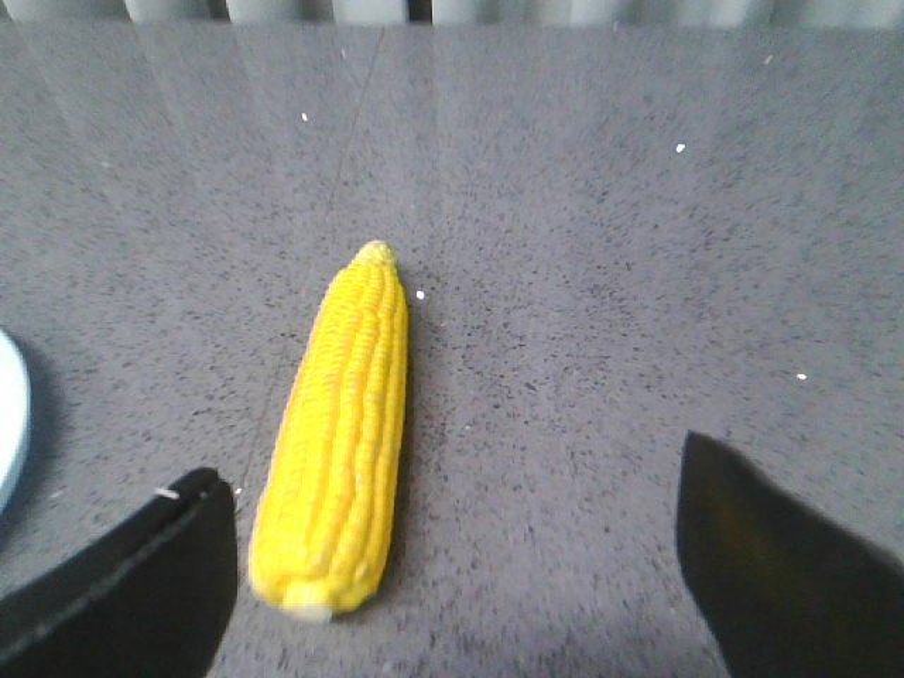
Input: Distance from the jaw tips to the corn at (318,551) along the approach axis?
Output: 9.2 cm
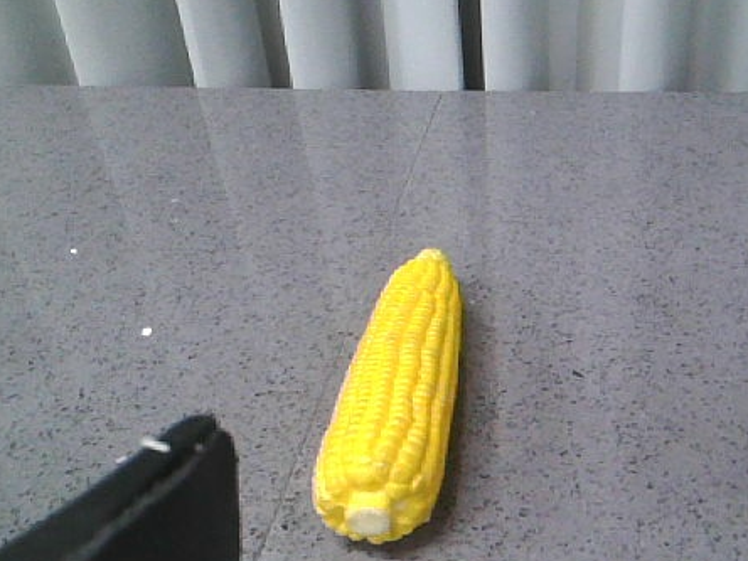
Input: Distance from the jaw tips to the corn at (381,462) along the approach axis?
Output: 15.8 cm
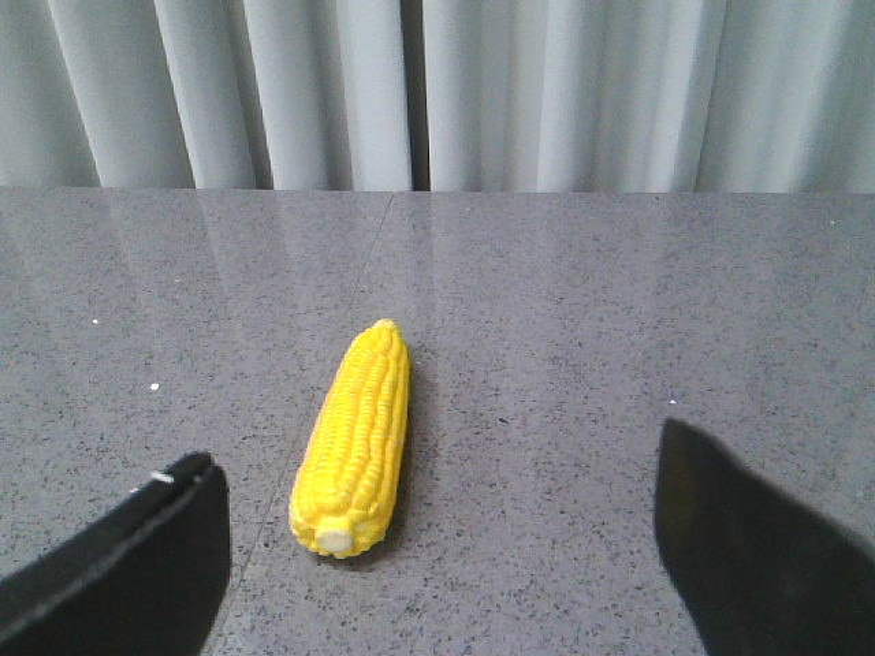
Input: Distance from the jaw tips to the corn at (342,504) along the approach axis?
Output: 15.6 cm
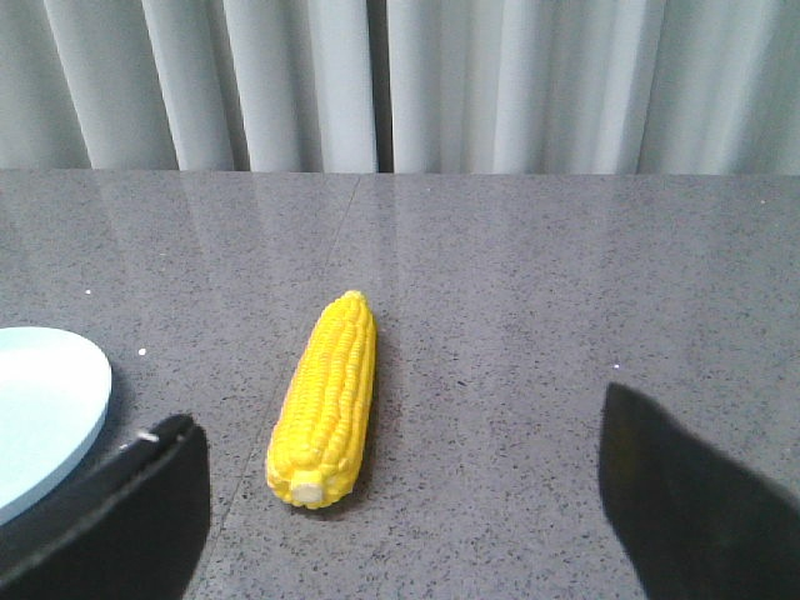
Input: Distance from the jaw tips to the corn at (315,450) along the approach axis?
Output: 15.9 cm
